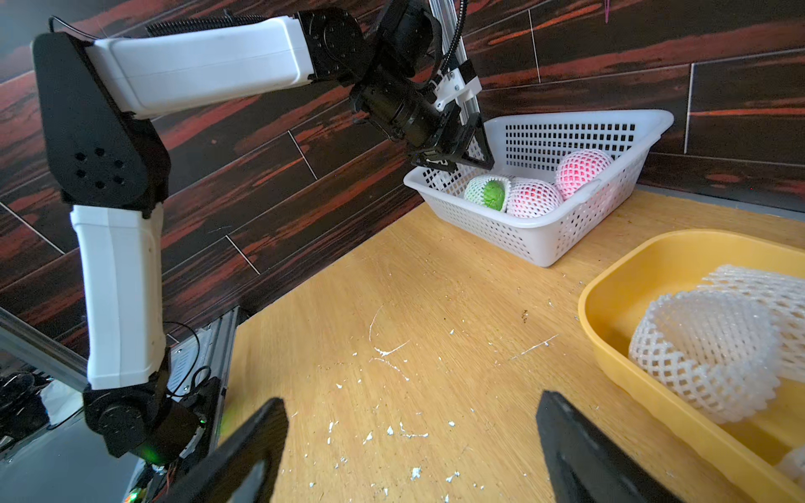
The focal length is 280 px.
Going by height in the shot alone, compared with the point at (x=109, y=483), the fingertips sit higher.
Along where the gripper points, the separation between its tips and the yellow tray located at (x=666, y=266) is 0.185 m.
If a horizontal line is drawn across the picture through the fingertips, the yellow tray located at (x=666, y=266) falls above it.
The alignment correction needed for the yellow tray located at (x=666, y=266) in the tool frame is 0.259 m right and 0.053 m down.
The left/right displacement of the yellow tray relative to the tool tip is 0.259 m right.
